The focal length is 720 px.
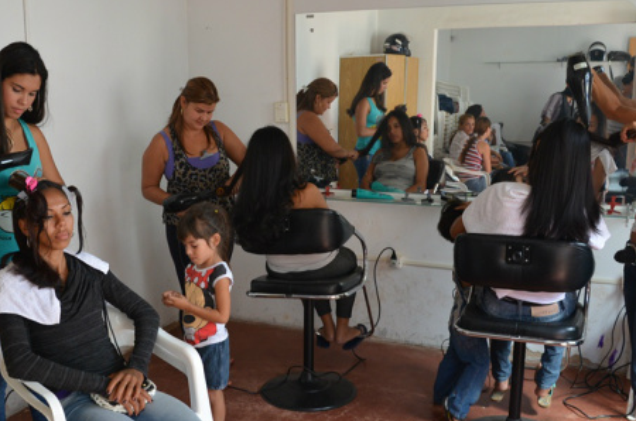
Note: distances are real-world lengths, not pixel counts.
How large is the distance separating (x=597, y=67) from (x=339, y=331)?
1.66 m

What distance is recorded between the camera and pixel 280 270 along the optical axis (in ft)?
9.80

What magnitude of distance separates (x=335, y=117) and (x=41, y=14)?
1522 millimetres

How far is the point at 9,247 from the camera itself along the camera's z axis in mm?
2274

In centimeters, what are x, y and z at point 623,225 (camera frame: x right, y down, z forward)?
(141, 7, 341)

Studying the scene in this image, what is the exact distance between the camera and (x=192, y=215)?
8.06 feet

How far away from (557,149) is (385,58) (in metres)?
1.42

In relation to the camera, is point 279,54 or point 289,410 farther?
point 279,54

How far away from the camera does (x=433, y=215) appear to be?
3756 millimetres

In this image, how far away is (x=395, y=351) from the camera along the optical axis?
150 inches

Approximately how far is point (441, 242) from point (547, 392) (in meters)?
0.98

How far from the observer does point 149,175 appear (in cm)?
323

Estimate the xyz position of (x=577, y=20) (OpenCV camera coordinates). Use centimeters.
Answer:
(117, -85, 336)

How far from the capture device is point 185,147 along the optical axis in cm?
323

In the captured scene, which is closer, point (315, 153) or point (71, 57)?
point (71, 57)

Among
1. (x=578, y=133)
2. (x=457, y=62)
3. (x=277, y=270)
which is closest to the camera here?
(x=578, y=133)

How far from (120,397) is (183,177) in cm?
143

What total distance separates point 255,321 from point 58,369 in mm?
2349

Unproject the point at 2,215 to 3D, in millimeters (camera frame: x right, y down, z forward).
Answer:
(-1017, 15, 2254)

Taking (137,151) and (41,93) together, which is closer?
(41,93)

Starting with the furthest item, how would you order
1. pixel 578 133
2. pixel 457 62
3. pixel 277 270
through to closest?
pixel 457 62, pixel 277 270, pixel 578 133

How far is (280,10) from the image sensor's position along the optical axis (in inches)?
153

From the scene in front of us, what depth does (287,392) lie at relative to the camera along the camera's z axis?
323 cm
